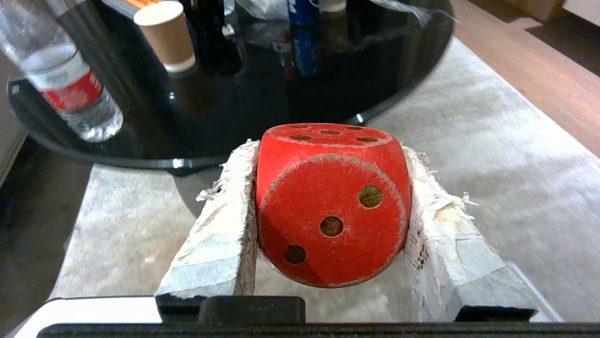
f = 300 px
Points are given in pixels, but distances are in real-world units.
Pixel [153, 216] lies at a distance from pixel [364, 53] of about 28.6 in.
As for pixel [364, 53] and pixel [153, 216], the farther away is pixel [153, 216].
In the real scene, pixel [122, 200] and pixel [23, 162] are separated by 19.0 in, point to point.
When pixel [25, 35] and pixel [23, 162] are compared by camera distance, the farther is pixel [23, 162].
